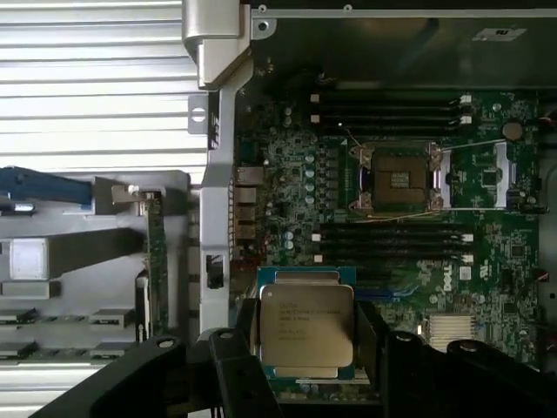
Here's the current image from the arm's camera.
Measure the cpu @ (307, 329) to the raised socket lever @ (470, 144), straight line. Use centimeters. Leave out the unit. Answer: 30.8
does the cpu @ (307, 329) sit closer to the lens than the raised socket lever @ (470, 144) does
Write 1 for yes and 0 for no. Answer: 1
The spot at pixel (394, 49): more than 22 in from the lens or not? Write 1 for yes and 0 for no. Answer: 0
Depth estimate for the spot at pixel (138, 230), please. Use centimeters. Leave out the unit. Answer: 36.6
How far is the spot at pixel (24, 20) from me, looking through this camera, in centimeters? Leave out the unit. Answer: 37.6
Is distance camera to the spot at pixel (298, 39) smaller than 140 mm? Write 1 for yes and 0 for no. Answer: 0
